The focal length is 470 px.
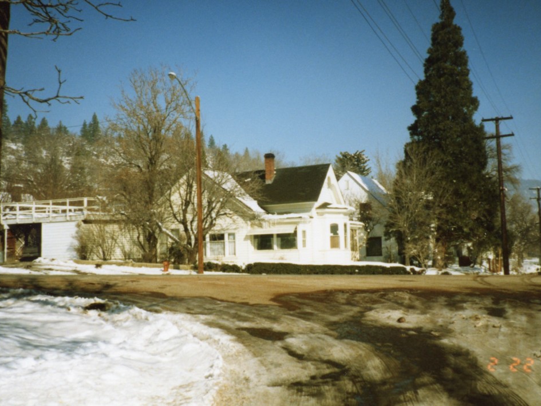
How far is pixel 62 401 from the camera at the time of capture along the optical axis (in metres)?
4.70

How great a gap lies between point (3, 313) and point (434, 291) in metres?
10.3

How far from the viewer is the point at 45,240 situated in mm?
34502

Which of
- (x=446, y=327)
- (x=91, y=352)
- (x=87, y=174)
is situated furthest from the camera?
(x=87, y=174)

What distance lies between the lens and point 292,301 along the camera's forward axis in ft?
40.0

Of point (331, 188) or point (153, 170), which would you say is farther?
point (331, 188)

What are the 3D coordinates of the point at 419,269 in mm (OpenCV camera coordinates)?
(8776, 3900, 27526)

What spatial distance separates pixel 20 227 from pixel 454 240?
3315 centimetres

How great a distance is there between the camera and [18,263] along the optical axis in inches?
1039

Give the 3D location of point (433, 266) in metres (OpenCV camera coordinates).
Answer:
(12.23, 4.78, 35.24)

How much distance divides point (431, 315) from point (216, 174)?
2207 centimetres

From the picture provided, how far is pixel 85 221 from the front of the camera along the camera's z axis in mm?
33220

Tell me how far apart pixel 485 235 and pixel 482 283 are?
21.3 metres

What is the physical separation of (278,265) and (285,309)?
52.7ft

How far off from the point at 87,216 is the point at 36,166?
43.8 metres

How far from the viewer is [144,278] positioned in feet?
59.6

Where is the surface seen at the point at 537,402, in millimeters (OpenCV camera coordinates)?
(2750, 2059, 4808)

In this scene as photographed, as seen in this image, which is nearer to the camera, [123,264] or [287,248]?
[123,264]

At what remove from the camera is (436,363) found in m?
6.38

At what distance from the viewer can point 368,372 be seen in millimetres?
6149

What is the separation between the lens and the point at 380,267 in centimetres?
2698

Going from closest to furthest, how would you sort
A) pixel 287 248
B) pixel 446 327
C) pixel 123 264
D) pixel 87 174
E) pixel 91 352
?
pixel 91 352 → pixel 446 327 → pixel 123 264 → pixel 287 248 → pixel 87 174

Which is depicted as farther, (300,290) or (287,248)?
(287,248)
